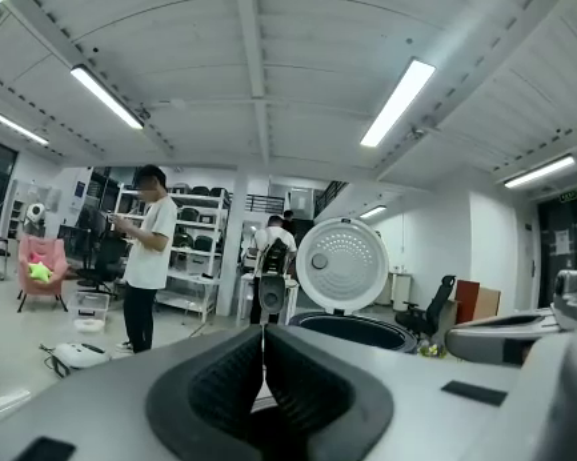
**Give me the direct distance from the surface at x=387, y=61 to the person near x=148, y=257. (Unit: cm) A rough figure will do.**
252 centimeters.

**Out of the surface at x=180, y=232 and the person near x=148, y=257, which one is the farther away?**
The surface at x=180, y=232.

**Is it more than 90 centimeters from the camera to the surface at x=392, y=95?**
Yes.

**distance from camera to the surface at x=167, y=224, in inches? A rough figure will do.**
46 inches.

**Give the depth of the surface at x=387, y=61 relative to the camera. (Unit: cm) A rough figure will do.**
144 centimeters.

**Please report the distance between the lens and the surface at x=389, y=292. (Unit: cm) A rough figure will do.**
411 centimeters.

